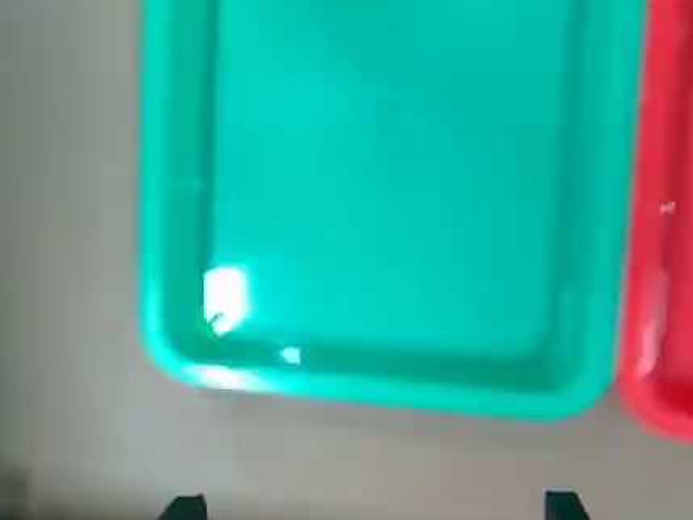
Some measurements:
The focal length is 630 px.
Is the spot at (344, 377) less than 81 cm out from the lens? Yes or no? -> Yes.
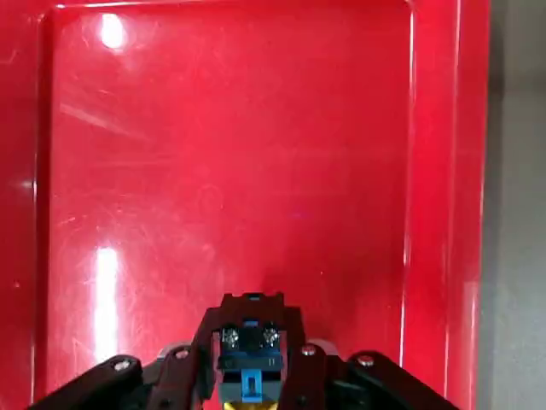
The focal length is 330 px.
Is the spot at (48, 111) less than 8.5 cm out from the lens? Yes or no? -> No.
